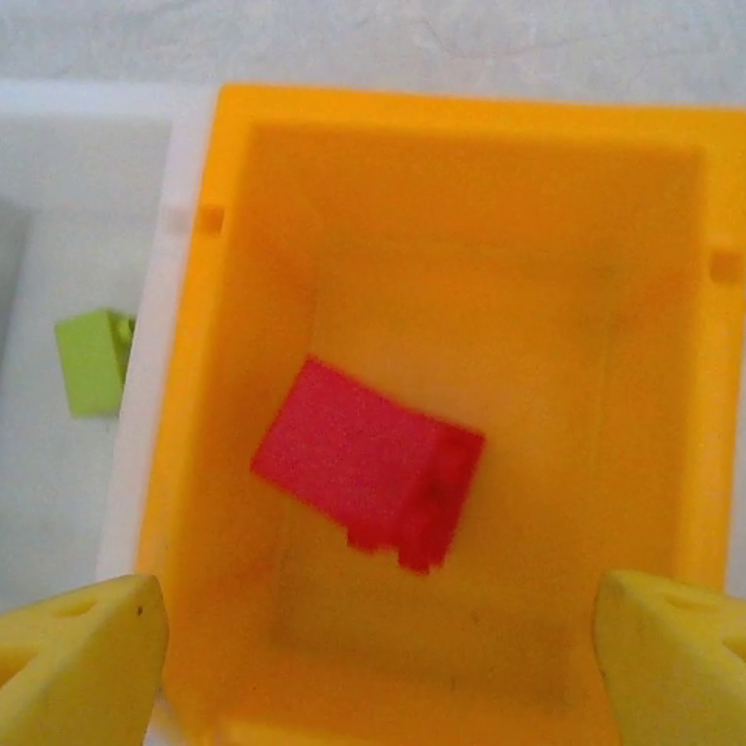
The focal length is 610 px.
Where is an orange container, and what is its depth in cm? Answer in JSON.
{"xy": [524, 271], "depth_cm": 20.3}
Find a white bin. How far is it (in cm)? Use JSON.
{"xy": [38, 201], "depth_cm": 22.7}
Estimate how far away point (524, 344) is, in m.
0.201
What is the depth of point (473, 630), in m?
0.194
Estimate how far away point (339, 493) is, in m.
0.142
